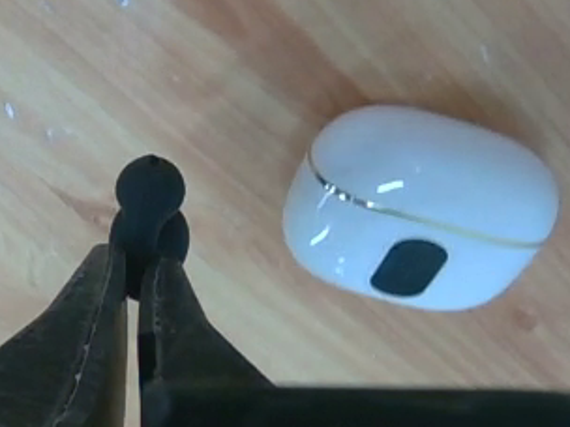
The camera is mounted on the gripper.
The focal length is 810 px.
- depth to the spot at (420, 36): 0.166 m
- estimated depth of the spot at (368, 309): 0.220 m
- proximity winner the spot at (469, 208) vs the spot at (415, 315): The spot at (469, 208)
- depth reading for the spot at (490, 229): 0.169 m
